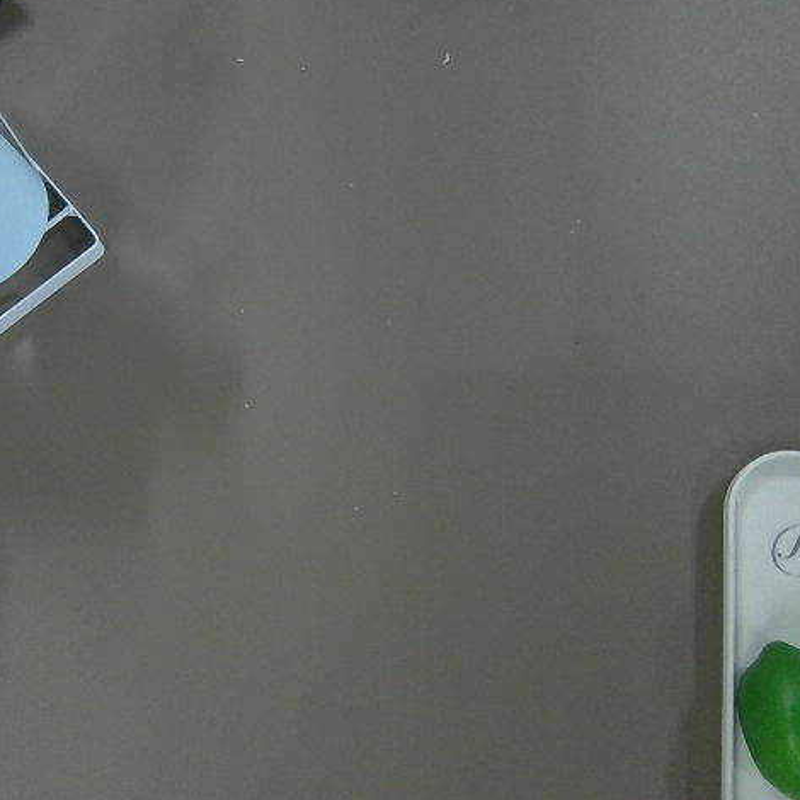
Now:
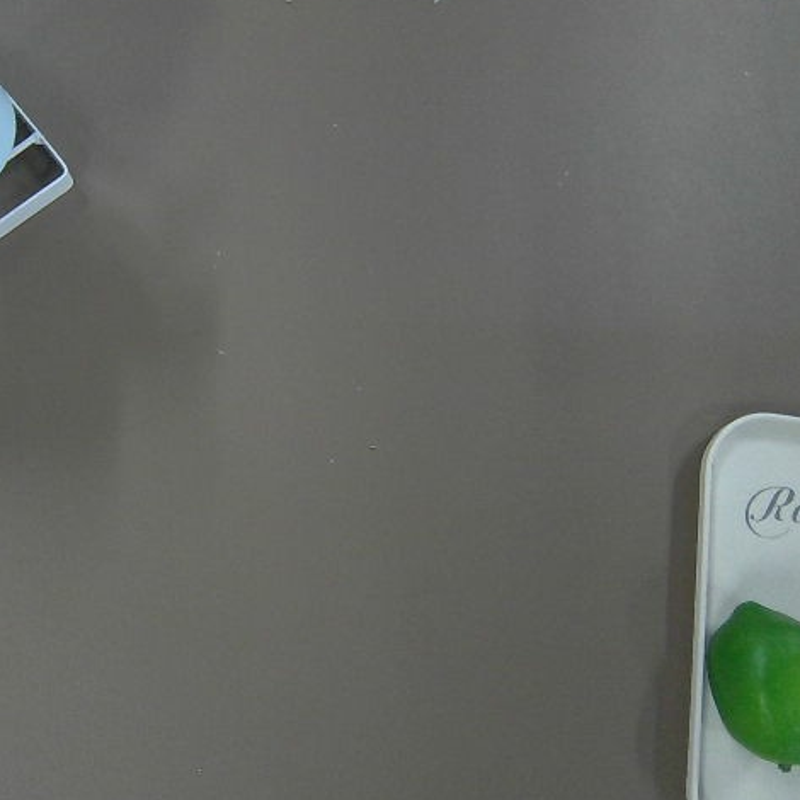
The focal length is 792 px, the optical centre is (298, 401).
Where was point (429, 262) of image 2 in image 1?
[446, 313]
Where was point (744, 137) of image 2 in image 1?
[756, 177]
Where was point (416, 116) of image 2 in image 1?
[429, 172]
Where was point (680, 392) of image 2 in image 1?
[700, 432]
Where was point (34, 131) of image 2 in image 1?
[67, 205]
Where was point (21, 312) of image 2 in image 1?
[58, 374]
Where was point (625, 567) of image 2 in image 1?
[651, 608]
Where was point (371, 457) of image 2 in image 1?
[395, 503]
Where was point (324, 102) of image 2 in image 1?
[340, 164]
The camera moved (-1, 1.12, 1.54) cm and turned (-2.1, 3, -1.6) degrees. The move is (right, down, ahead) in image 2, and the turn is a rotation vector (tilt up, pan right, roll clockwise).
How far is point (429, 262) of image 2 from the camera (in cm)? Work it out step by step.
In image 1: (446, 313)
Lens distortion: small
With the camera's turn undone = (446, 313) rotated by (2.1, -3, 1.6) degrees = (407, 288)
Disparity in y = 288 - 262 = 26 px
Pixels from centre = 288 - 401 = -113 px
Depth = (focal length · move down - pixels from centre · move ahead) / disparity = (792 · 1.12 - (-113) · 1.54) / 26 = (887.04 - (-174.02)) / 26 = 1061.06 / 26 = 40.8 cm
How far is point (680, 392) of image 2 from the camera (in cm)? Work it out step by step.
In image 1: (700, 432)
Lens distortion: small
With the camera's turn undone = (700, 432) rotated by (2.1, -3, 1.6) degrees = (648, 413)
Disparity in x = 648 - 680 = -32 px
Pixels from centre = 648 - 298 = 350 px
Depth = (focal length · move right - pixels from centre · move ahead) / disparity = (792 · (-1) - 350 · 1.54) / (-32) = (-792 - 539) / (-32) = -1331 / (-32) = 41.6 cm
